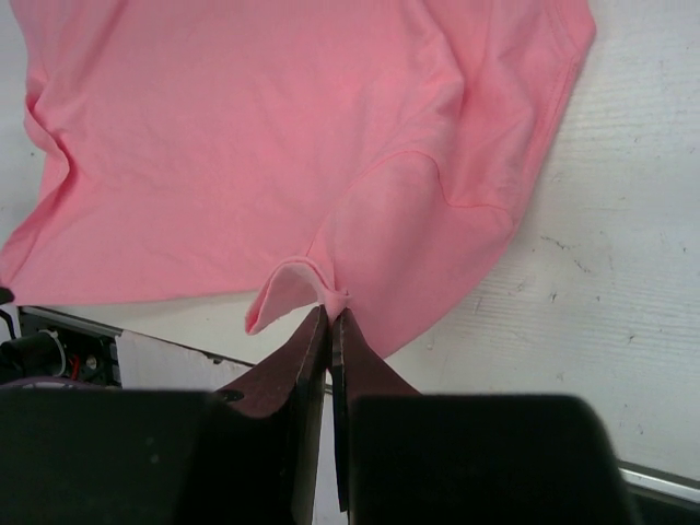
### How much depth separates pixel (220, 308) from pixel (44, 153), in metres? Answer in JSON.
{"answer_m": 0.098}

### Which one is closer to the lens, pixel (196, 210) or pixel (89, 179), in this image? Answer in JSON.
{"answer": "pixel (196, 210)"}

### Estimate how far pixel (158, 139) lies from pixel (44, 153) in the physical scene. (in metres) Answer in JSON.
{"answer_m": 0.214}

### which of pixel (500, 255) and pixel (158, 139) does the camera see from farther away
Answer in JSON.
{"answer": "pixel (158, 139)"}

### What's the range from the camera to pixel (490, 471), in metres? Answer in JSON.
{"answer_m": 0.031}

### Quick check: how far is pixel (196, 210) from pixel (500, 255), in metres? Answer in JSON.
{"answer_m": 0.295}

### What is the true 3D distance from pixel (490, 471) to pixel (220, 308), in metres? Answer in JSON.
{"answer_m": 0.424}

